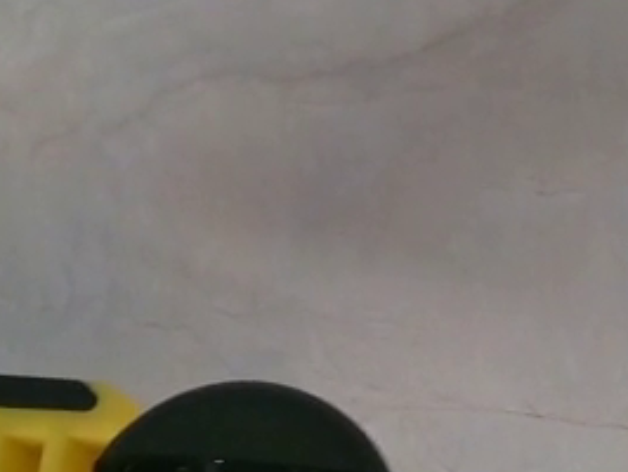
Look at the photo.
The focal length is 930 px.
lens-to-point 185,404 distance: 14.3 cm.
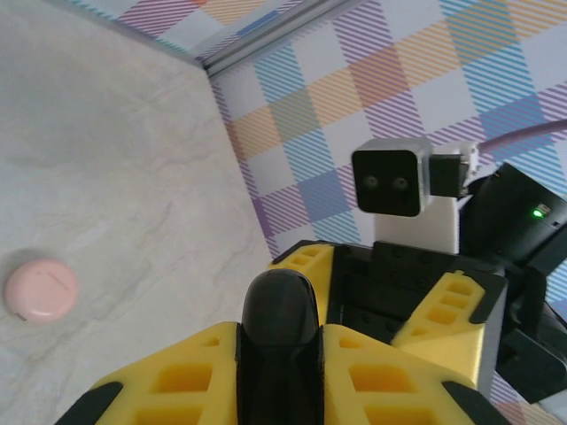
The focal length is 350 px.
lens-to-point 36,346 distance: 26.4 cm.
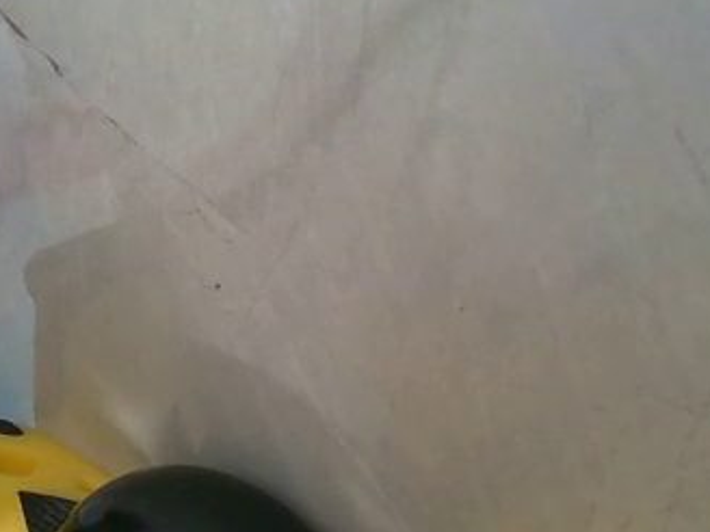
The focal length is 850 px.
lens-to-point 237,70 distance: 8.7 cm.
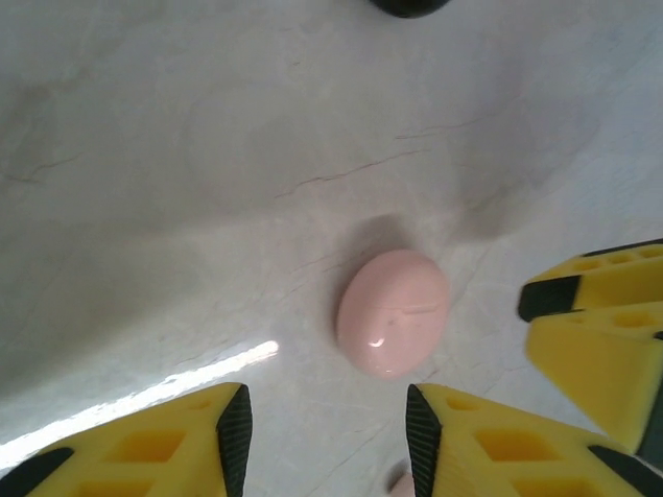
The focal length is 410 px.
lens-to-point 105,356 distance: 10.2 cm.
